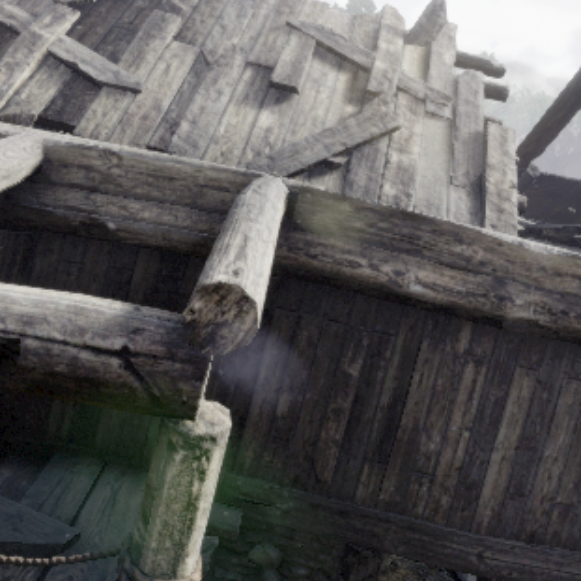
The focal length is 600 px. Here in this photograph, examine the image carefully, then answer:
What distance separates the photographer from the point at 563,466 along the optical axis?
230 inches

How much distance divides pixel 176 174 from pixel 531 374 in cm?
385

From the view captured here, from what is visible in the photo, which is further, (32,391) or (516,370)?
(516,370)

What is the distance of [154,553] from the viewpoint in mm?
3599

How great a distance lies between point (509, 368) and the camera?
18.8ft

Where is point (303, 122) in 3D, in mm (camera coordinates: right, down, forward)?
(162, -2031, 7148)

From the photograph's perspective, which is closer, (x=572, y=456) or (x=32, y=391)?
(x=32, y=391)

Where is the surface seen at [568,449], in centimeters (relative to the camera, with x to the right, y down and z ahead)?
(271, 154, 582)

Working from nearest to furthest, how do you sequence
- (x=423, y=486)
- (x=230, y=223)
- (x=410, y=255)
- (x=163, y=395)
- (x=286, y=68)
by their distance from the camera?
(x=163, y=395)
(x=230, y=223)
(x=410, y=255)
(x=423, y=486)
(x=286, y=68)

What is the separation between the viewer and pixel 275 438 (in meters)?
5.83

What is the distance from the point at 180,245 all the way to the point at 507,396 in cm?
343

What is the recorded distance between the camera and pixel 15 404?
19.2ft

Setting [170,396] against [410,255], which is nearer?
[170,396]

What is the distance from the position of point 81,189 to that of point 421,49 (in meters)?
5.58

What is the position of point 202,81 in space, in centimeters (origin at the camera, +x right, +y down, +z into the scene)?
(-106, -255, 722)

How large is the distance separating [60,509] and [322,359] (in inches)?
103

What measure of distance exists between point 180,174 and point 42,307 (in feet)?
7.66

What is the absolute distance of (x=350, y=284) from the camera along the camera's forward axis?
5.53 metres

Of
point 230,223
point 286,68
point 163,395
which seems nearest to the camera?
point 163,395

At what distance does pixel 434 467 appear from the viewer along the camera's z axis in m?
5.87

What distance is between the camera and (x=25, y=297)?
3504mm

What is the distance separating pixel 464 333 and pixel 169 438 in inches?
128

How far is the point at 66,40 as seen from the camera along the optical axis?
7191mm
